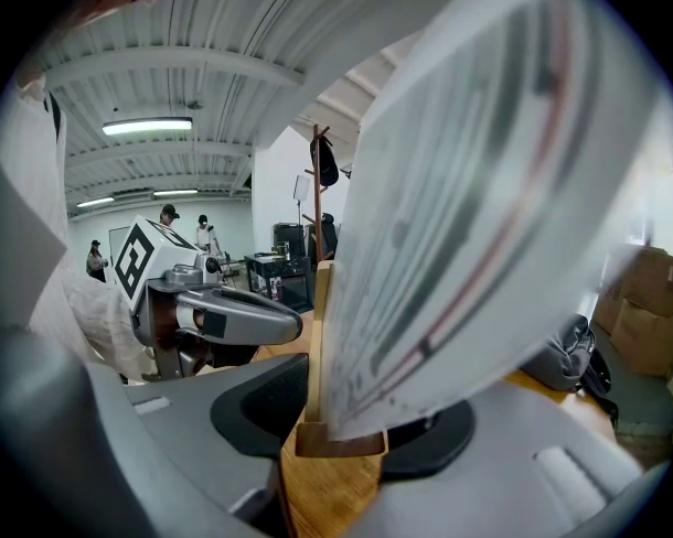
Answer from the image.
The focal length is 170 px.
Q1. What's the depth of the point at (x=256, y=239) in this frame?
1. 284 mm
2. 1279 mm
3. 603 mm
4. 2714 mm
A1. 4. 2714 mm

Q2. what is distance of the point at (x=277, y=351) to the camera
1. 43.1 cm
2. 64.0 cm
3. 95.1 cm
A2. 1. 43.1 cm

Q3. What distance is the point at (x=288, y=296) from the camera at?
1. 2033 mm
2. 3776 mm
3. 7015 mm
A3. 1. 2033 mm

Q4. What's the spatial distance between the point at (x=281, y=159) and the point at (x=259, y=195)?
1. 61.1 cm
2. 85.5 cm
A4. 2. 85.5 cm

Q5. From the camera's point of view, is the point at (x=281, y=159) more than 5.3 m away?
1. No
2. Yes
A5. 1. No

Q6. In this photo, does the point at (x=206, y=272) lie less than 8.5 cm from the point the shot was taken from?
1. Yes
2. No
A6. 2. No

